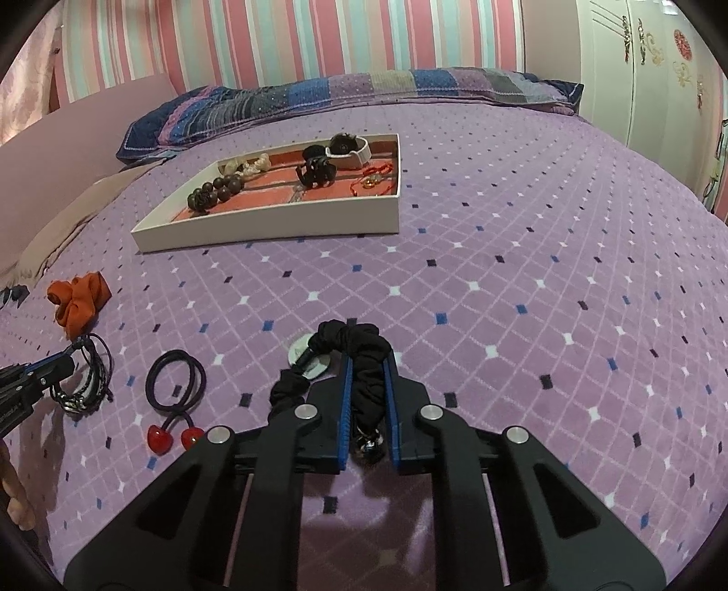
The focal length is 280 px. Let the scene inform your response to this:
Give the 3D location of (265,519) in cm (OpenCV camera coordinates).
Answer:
(-1.9, 4.4, 3.8)

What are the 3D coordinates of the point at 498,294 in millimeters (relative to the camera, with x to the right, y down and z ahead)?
(89, 3, 171)

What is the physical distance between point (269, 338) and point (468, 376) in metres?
0.117

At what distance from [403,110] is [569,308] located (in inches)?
31.76

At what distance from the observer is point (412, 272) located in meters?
0.195

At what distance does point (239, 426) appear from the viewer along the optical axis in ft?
0.405

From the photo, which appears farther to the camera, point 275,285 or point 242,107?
point 242,107

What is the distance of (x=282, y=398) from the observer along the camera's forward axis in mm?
117

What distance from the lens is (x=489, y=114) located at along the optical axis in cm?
67.0

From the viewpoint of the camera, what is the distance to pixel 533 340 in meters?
0.141

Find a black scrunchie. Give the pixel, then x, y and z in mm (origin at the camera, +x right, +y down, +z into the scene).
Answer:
(360, 337), at (-1, 20, 119)

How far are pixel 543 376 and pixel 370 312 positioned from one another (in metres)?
0.109

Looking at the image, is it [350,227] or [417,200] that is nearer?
[350,227]

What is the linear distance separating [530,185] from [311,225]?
0.916 feet

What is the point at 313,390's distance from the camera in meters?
0.086

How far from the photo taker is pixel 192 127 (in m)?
0.930

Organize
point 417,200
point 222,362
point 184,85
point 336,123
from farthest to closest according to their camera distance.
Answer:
point 184,85 > point 336,123 > point 417,200 > point 222,362

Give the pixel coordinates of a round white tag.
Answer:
[297,350]

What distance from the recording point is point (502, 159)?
37.1cm
